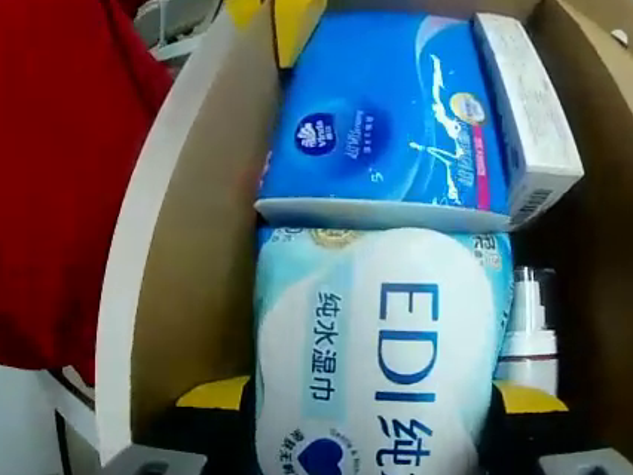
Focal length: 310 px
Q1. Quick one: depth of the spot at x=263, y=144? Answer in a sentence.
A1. It's 13.4 cm away.

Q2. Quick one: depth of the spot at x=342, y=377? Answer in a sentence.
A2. It's 8.2 cm away.

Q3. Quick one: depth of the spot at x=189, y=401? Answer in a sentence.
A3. It's 8.2 cm away.

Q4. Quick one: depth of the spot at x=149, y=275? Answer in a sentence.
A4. It's 7.4 cm away.

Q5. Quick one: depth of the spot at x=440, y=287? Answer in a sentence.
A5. It's 8.6 cm away.

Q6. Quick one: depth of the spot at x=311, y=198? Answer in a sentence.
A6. It's 10.8 cm away.

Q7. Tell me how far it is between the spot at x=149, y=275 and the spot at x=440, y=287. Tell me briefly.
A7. About 8.2 cm apart.

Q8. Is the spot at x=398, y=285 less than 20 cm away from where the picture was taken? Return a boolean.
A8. True

